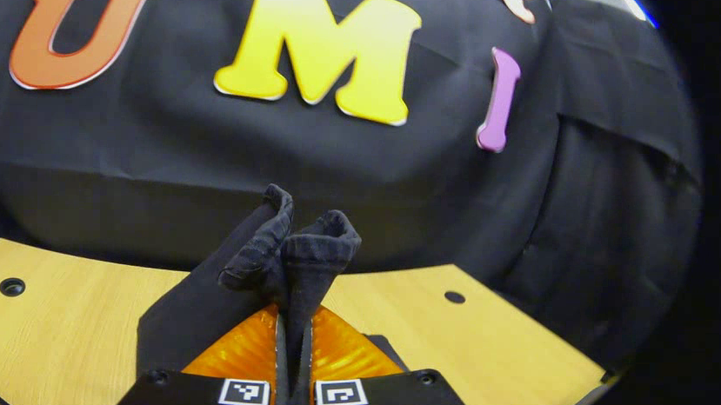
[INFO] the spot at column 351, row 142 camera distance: 46.3 cm.
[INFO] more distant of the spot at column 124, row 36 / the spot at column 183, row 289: The spot at column 124, row 36.
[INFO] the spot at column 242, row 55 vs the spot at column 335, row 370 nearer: The spot at column 335, row 370.
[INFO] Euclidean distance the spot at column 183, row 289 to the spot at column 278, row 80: 36.5 cm.
